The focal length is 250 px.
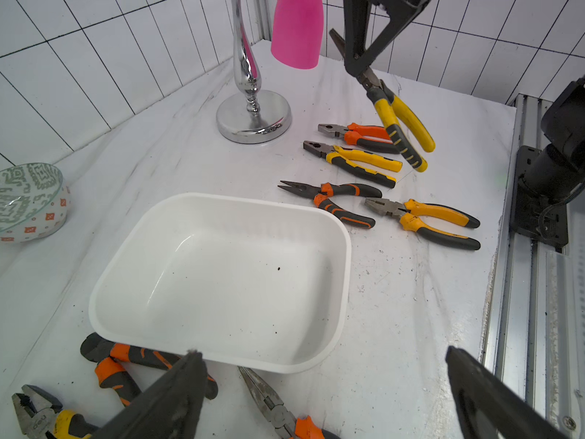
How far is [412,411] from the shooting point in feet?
0.738

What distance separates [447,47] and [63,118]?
2.576 ft

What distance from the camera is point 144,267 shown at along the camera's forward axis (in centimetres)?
30.4

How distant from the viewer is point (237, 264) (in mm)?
324

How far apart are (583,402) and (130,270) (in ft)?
1.589

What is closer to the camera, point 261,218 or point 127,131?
point 261,218

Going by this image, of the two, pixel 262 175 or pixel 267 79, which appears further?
pixel 267 79

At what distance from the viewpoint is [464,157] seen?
0.411 metres

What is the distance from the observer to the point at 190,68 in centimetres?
62.7

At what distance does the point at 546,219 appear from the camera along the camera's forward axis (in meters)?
0.314

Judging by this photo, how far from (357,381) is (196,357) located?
209mm

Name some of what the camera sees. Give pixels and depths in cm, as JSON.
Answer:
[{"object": "chrome stand", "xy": [255, 114], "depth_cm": 47.8}]

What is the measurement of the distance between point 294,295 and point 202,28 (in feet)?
2.096

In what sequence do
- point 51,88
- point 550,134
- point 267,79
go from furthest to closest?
1. point 267,79
2. point 51,88
3. point 550,134

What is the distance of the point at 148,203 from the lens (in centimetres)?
39.6

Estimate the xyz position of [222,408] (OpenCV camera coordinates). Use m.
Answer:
(-0.065, 0.168, 0.243)

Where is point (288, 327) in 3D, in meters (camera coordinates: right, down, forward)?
(-0.002, 0.113, 0.276)

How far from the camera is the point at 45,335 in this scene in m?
0.298
